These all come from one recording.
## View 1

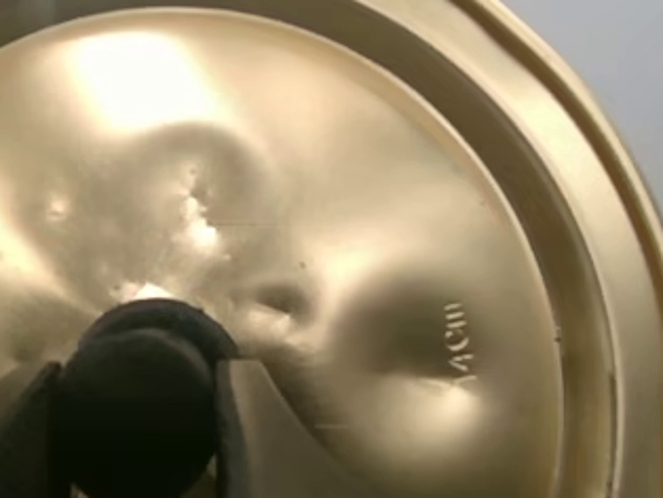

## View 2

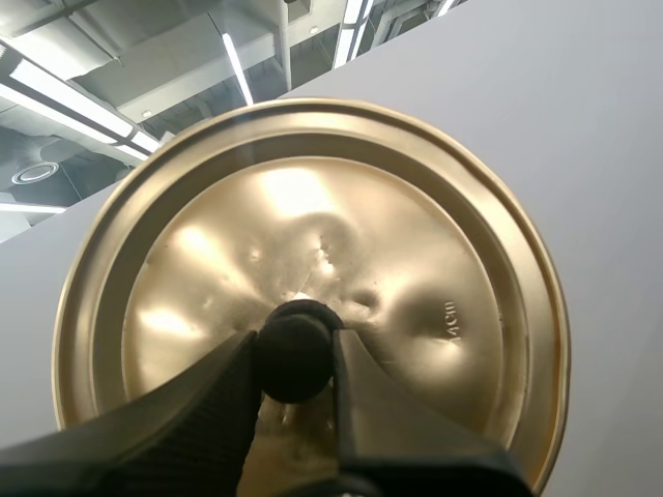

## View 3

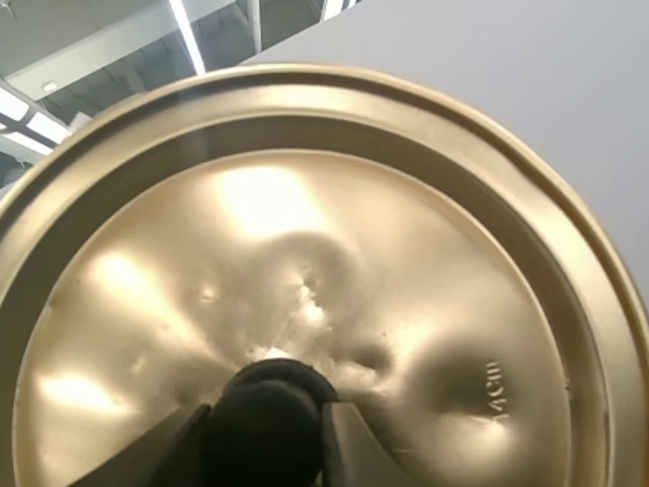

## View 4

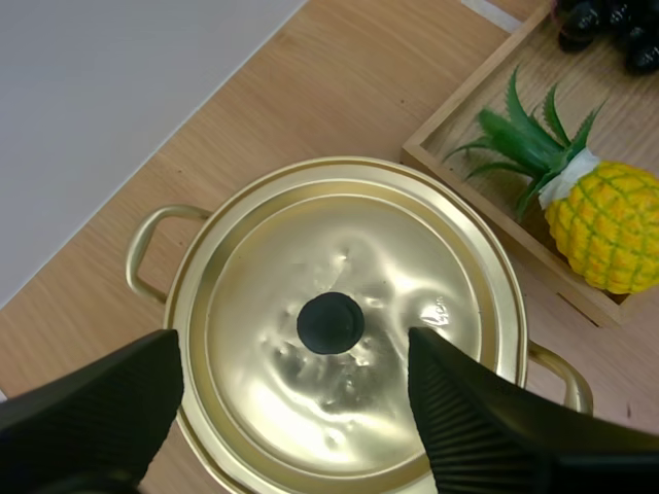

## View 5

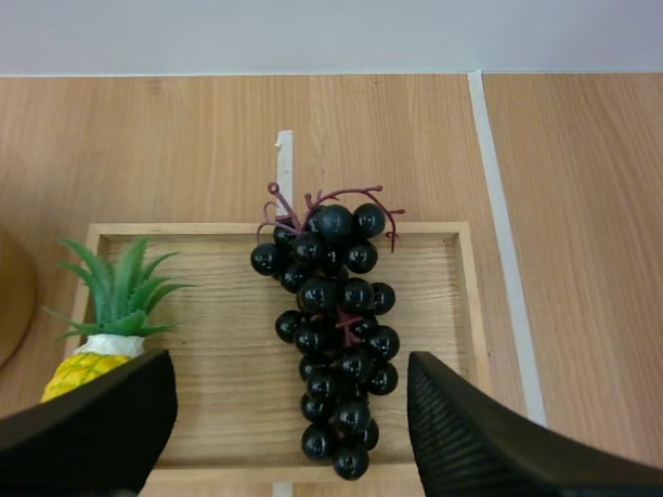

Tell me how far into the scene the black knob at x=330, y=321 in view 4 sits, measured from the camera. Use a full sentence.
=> The black knob at x=330, y=321 in view 4 appears at a camera distance of 16.3 centimeters.
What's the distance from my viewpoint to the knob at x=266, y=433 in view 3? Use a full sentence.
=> The knob at x=266, y=433 in view 3 is at a depth of 11.7 centimeters.
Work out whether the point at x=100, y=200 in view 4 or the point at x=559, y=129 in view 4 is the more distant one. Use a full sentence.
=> From the camera's viewpoint, the farther of the point at x=100, y=200 in view 4 and the point at x=559, y=129 in view 4 is the point at x=100, y=200 in view 4.
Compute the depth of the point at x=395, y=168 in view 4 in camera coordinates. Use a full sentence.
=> The estimated depth of the point at x=395, y=168 in view 4 from the camera is 20.1 centimeters.
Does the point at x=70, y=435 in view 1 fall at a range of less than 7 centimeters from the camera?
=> No
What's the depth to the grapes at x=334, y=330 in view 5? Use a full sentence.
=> The image puts the grapes at x=334, y=330 in view 5 at a depth of 24.6 centimeters.
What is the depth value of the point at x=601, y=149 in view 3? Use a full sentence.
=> The camera is separated from the point at x=601, y=149 in view 3 by 40.7 centimeters.
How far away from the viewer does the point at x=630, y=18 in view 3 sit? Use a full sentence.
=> The camera is separated from the point at x=630, y=18 in view 3 by 41.2 centimeters.
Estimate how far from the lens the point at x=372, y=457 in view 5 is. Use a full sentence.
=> From the lens, the point at x=372, y=457 in view 5 is about 25.0 centimeters away.
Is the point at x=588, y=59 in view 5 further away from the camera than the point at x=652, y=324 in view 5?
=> Yes
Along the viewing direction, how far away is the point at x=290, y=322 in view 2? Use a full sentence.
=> The camera sees the point at x=290, y=322 in view 2 at a depth of 12.1 centimeters.
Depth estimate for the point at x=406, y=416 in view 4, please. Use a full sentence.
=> The camera is separated from the point at x=406, y=416 in view 4 by 17.6 centimeters.
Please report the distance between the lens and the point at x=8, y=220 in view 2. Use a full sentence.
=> The camera's distance to the point at x=8, y=220 in view 2 comes out to 132.8 centimeters.
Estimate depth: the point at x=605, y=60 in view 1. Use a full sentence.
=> The camera's distance to the point at x=605, y=60 in view 1 comes out to 41.9 centimeters.
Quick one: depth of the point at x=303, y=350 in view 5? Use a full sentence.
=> In camera coordinates, the point at x=303, y=350 in view 5 has a depth of 24.3 centimeters.
